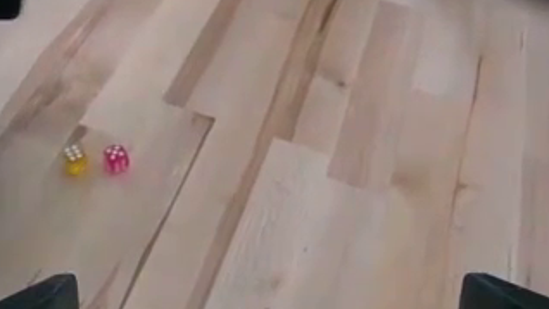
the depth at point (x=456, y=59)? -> 493 millimetres.
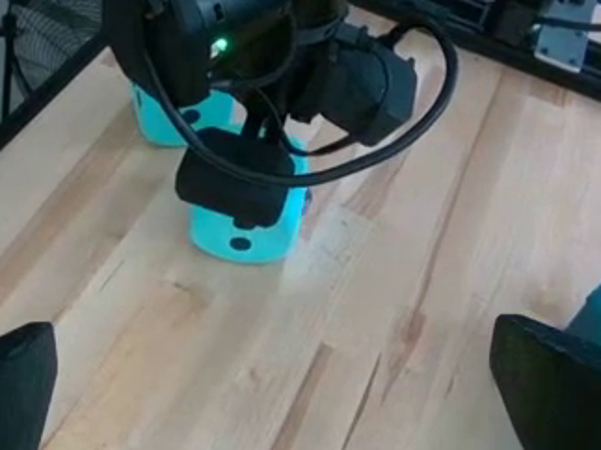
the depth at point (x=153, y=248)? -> 480 millimetres.
